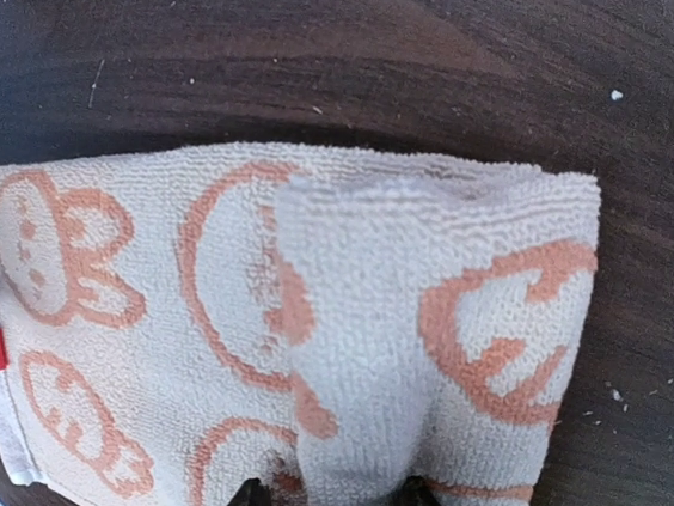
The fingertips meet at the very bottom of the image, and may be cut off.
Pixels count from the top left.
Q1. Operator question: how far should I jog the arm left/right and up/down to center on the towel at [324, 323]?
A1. left by 0.002 meters; up by 0.055 meters

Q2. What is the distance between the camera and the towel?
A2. 0.064 meters

